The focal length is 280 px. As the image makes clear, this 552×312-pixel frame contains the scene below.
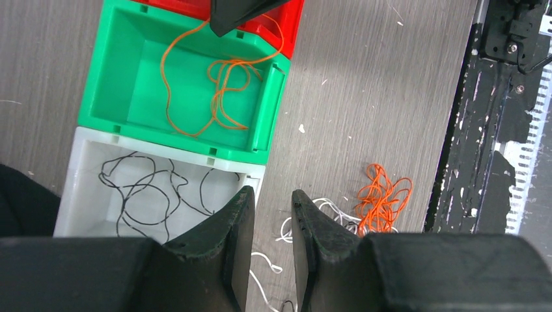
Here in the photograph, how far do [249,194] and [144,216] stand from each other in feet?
0.836

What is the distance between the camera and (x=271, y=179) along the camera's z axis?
1.153ft

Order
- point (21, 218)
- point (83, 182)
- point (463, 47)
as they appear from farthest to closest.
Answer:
point (463, 47) > point (21, 218) > point (83, 182)

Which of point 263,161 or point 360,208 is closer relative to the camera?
point 263,161

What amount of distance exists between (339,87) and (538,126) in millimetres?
285

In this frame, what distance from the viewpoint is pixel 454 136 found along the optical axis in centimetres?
37.2

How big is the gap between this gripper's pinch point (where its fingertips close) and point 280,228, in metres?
0.219

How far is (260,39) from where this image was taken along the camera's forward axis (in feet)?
0.873

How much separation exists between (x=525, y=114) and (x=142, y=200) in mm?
511

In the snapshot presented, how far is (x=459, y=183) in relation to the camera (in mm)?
377

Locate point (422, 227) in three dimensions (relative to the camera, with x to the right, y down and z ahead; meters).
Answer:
(0.197, 0.094, 0.376)

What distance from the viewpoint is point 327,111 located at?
0.353 meters

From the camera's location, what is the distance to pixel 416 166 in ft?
1.213

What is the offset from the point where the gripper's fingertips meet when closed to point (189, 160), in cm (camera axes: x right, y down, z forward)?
(-7.8, -1.5, 11.5)

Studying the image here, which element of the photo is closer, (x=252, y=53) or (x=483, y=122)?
(x=252, y=53)

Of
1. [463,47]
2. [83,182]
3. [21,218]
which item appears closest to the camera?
[83,182]

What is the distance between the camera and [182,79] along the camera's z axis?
1.083 ft

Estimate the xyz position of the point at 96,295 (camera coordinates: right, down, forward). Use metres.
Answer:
(-0.019, 0.015, 0.030)

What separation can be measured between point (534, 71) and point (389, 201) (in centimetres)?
26.7

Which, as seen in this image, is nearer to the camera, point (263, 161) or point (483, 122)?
point (263, 161)

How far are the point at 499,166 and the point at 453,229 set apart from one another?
107 mm

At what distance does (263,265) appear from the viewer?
0.357m

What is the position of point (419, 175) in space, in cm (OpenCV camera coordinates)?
(19.1, 2.4, 37.1)

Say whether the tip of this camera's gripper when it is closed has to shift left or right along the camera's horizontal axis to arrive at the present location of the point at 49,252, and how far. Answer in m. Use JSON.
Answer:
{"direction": "left", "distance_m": 0.025}

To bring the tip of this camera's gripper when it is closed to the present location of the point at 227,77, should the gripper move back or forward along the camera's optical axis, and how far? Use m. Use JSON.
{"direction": "forward", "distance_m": 0.158}

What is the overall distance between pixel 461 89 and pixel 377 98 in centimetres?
11.9

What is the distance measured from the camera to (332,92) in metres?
0.352
